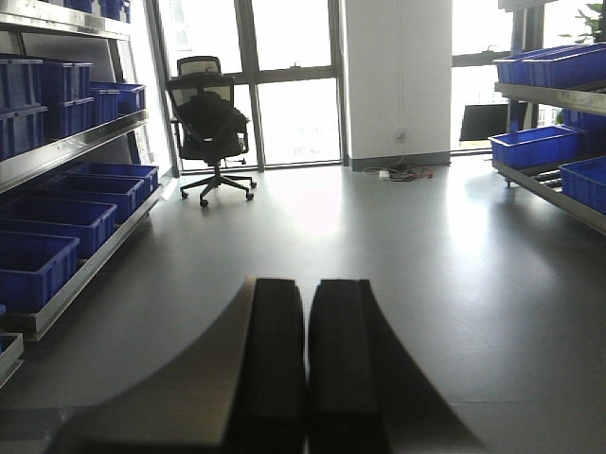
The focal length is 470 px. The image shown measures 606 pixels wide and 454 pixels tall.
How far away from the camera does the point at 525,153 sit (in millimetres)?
2985

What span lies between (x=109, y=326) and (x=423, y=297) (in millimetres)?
1321

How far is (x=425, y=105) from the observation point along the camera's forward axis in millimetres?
4104

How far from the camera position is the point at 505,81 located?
3.122 metres

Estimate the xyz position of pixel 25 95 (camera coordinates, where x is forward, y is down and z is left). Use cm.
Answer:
(166.0, -38.8, 94.6)

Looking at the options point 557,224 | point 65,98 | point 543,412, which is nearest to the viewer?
point 543,412

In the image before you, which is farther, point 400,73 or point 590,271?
point 400,73

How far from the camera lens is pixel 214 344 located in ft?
0.288

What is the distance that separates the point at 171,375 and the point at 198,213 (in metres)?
3.367

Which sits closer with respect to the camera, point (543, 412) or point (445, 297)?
point (543, 412)

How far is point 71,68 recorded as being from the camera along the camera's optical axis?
2.002 m

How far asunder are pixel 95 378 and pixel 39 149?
0.850 m

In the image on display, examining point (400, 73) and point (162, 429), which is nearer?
point (162, 429)

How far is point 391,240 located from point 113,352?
4.974 ft

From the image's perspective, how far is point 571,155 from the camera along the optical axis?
296.7 centimetres

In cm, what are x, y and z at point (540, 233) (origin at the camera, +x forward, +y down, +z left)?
(253.2, 15.1, -131.9)

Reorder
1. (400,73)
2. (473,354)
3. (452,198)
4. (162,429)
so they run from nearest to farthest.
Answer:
1. (162,429)
2. (473,354)
3. (452,198)
4. (400,73)

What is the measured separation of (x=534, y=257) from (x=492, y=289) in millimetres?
409

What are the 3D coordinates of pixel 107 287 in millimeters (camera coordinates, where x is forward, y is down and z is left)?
(2329, 407, 923)

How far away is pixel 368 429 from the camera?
0.071 m

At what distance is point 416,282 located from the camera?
6.942 ft

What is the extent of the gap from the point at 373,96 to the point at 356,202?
4.045ft

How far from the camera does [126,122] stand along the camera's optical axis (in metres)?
2.812
